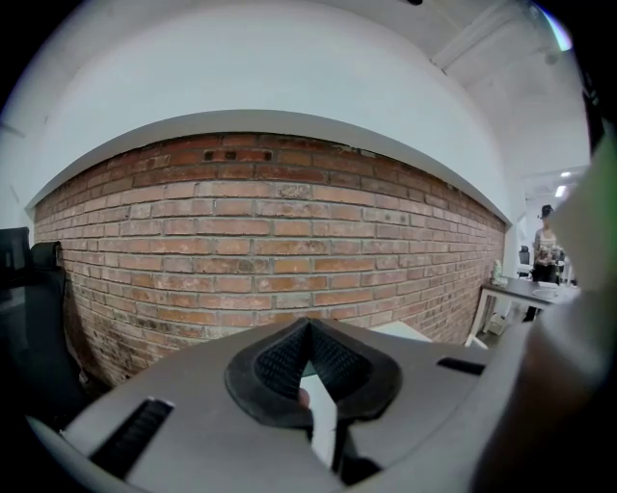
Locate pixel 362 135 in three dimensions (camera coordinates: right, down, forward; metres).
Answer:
(0.165, -0.340, 0.364)

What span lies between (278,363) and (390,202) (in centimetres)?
61.9

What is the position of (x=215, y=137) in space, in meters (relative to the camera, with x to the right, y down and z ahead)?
(-0.315, -0.372, 0.374)

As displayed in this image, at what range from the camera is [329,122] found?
326 millimetres

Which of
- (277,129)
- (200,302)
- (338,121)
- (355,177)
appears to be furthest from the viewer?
(355,177)

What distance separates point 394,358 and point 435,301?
906 millimetres

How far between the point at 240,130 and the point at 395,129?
49.2 centimetres

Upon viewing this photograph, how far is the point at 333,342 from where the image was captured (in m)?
0.077

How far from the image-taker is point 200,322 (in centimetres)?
39.2

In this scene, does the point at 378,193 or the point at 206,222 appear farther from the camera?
the point at 378,193

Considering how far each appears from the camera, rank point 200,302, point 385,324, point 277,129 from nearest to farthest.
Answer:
point 277,129
point 200,302
point 385,324

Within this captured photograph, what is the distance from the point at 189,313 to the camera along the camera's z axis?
15.11 inches

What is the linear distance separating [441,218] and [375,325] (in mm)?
642

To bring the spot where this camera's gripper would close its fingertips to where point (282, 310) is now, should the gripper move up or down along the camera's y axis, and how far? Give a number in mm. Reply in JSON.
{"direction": "down", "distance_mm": 156}

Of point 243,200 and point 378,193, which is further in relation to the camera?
point 378,193

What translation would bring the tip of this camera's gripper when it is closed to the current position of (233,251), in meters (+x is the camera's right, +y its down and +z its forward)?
(-0.234, -0.038, 0.302)

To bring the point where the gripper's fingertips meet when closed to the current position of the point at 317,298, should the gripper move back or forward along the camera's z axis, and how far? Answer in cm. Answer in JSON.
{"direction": "forward", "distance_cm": 36.3}

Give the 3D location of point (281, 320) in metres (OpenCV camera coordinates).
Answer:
(-0.088, 0.245, 0.450)

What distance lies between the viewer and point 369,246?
0.508 metres

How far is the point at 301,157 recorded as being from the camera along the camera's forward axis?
440 mm

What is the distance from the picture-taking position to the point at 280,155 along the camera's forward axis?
1.395 feet

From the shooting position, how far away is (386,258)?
20.73 inches

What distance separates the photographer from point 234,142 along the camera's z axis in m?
0.390

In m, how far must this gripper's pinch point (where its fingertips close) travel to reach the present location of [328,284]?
0.381

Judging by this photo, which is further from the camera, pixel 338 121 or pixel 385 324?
pixel 385 324

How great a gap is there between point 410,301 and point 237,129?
3.094ft

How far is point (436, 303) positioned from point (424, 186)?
63.3 cm
